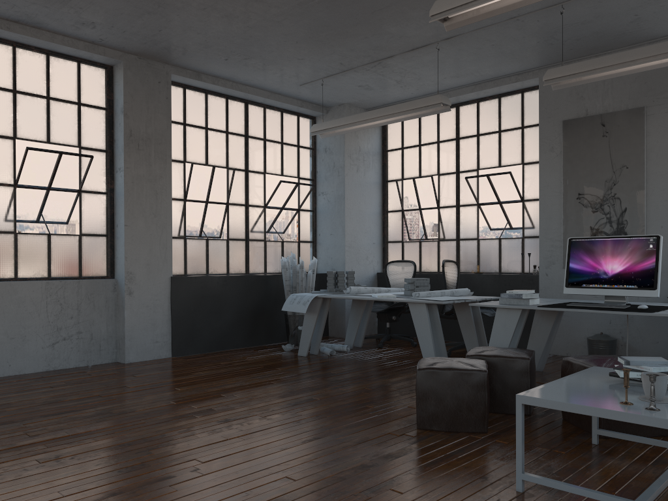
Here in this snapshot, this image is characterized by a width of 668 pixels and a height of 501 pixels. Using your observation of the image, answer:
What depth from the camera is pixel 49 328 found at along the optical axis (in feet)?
18.7

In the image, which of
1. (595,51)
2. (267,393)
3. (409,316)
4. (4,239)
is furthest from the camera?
(409,316)

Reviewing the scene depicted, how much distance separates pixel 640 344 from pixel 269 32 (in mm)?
4847

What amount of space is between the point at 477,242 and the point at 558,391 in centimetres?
500

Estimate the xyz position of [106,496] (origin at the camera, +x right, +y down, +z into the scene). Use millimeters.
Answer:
(-1030, 1039, 2619)

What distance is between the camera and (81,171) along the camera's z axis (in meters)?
5.81

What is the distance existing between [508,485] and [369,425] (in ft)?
3.86

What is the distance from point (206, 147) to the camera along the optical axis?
7.08m

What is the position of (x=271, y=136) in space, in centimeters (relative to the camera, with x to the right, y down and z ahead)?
(-85, -177, 784)

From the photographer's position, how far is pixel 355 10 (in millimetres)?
5060

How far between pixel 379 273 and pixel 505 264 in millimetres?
1911

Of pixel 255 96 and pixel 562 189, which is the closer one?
pixel 562 189

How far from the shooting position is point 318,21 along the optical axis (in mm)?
5305

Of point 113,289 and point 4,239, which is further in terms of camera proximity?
point 113,289

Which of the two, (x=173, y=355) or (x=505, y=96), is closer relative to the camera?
(x=173, y=355)

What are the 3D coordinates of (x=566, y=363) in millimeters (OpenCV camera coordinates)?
(1529, 638, 3803)

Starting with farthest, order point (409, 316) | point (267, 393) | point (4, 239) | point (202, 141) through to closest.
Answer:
point (409, 316) → point (202, 141) → point (4, 239) → point (267, 393)

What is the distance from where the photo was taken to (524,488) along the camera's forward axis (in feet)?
8.70

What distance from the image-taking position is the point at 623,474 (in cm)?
286

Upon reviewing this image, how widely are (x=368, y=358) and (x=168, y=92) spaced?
3689 mm

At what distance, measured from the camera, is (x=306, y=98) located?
7.80 meters

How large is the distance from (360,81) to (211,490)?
5.54m

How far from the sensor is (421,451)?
10.5ft
